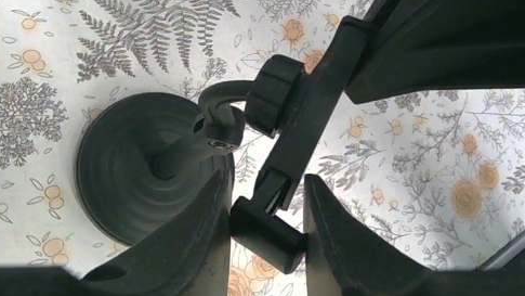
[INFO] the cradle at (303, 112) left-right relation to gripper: Right.
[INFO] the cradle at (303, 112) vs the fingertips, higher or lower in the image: Higher.
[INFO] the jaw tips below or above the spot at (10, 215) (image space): Above.
